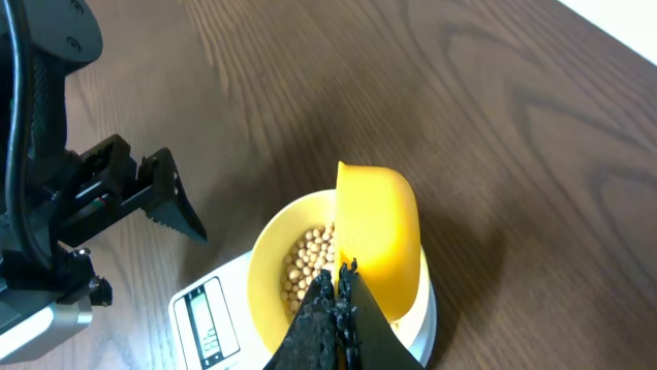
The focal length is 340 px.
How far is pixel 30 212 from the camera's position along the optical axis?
0.180 m

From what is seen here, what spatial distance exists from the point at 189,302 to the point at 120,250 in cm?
12.7

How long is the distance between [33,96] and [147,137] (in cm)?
27.9

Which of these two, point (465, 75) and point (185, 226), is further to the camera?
point (465, 75)

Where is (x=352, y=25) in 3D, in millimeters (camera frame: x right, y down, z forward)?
(29, -193, 402)

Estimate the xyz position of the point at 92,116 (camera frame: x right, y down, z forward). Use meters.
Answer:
(-0.333, -0.097, 0.466)

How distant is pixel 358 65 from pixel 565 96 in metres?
0.203

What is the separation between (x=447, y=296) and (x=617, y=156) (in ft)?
0.595

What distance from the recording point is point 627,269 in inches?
9.65

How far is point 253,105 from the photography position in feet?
1.296

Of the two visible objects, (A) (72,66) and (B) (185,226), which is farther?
(B) (185,226)

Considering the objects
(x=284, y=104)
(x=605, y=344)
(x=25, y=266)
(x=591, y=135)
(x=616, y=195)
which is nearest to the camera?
(x=25, y=266)

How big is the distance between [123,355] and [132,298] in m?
0.053

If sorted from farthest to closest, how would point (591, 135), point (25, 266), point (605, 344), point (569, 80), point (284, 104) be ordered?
point (284, 104)
point (569, 80)
point (591, 135)
point (605, 344)
point (25, 266)

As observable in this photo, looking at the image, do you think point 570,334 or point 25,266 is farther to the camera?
point 570,334

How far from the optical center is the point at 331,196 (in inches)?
9.26

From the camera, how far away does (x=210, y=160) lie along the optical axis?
38.1 centimetres

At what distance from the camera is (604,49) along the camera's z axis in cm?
31.1

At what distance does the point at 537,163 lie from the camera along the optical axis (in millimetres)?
288

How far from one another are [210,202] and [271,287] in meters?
0.156

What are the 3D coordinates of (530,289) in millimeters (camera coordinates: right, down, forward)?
(154, 80, 256)

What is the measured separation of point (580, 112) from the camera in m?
0.295

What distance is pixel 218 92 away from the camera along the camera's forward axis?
1.373 feet
